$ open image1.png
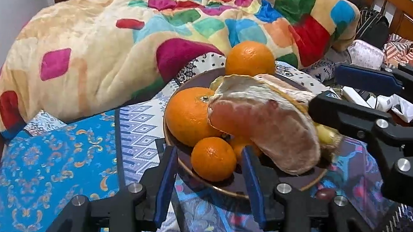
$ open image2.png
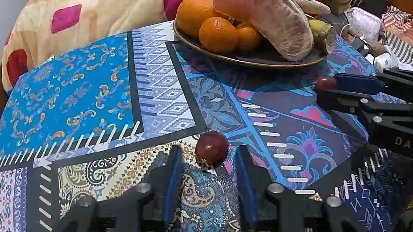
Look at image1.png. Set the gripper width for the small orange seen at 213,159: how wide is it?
approximately 3.7 cm
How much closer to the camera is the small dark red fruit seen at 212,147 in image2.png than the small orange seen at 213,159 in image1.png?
2.3 cm
